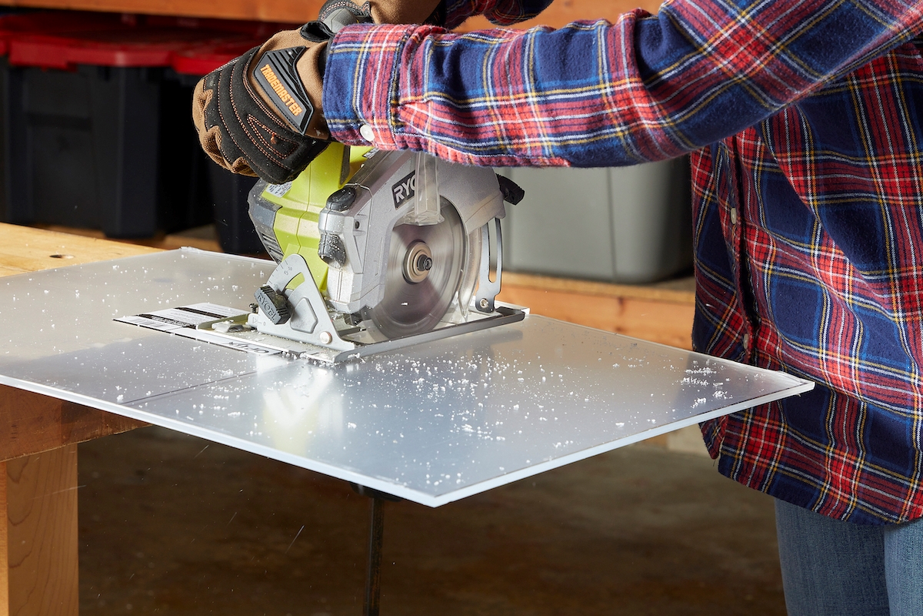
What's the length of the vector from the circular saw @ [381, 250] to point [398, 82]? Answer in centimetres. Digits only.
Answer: 20.4
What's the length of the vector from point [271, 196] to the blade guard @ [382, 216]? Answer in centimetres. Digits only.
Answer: 13.4
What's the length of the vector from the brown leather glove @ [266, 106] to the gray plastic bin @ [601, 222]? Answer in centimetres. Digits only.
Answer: 133.7
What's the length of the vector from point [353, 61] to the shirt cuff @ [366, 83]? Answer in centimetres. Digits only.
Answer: 2.2
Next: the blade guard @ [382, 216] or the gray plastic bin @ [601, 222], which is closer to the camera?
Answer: blade guard
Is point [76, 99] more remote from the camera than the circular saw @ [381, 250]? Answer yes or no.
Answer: Yes
